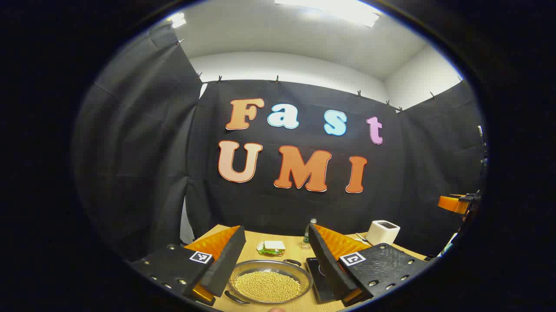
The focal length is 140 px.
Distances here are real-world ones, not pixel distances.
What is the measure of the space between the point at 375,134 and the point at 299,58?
52.45 inches

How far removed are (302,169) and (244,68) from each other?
137.1cm

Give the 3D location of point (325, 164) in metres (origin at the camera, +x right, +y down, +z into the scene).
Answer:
(0.310, 0.047, 0.893)

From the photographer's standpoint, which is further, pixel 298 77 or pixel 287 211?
pixel 298 77

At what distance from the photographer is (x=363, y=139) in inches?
34.52

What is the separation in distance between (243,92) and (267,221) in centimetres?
110.4

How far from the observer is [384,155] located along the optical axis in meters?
0.839

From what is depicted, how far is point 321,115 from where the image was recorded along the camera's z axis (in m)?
0.940

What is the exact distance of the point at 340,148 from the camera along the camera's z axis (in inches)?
35.14

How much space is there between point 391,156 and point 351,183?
1.450 feet

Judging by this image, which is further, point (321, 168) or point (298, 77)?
point (298, 77)

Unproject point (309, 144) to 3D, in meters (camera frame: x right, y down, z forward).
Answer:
(0.204, -0.109, 0.917)

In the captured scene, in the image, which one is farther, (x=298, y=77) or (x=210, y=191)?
(x=298, y=77)

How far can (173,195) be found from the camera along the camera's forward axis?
718 millimetres

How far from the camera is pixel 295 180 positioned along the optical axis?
2.930 ft

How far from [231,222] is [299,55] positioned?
2125 mm

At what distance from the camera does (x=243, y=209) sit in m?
0.888

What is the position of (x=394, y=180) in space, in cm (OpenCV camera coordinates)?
(88.7, 19.4, 78.5)

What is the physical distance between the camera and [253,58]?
48.50 inches

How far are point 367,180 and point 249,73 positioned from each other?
1.588 m

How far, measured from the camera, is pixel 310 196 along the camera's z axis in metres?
0.889
